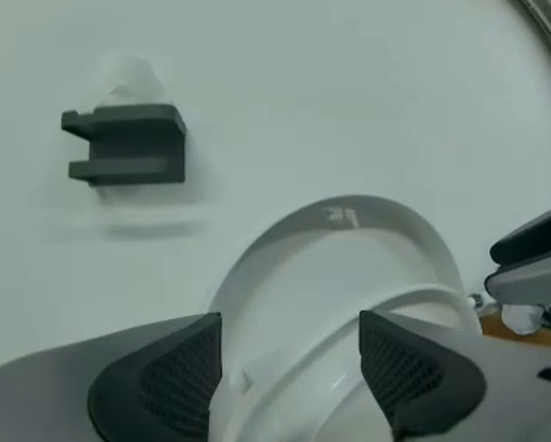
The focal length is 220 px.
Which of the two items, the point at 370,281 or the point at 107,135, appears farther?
the point at 107,135

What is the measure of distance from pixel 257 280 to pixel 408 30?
735 mm

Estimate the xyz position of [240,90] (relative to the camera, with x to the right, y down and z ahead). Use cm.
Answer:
(-6.6, -23.3, 35.6)

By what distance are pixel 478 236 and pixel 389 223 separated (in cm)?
58.4

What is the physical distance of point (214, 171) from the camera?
361mm

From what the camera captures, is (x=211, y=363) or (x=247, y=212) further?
(x=247, y=212)

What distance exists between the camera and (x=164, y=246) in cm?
35.3

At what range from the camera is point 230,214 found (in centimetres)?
37.3

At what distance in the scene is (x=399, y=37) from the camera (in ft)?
1.377

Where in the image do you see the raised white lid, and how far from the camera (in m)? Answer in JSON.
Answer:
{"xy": [339, 242], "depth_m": 0.228}

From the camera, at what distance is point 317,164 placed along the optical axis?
39.9 cm

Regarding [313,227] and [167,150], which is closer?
[313,227]

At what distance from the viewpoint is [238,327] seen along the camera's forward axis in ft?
0.627

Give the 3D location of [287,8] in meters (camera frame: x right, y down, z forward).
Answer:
(0.016, -0.454, 0.354)

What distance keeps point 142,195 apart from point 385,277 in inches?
14.97

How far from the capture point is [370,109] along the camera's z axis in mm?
414

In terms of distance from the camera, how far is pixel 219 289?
6.40 inches

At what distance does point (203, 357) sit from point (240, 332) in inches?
4.82
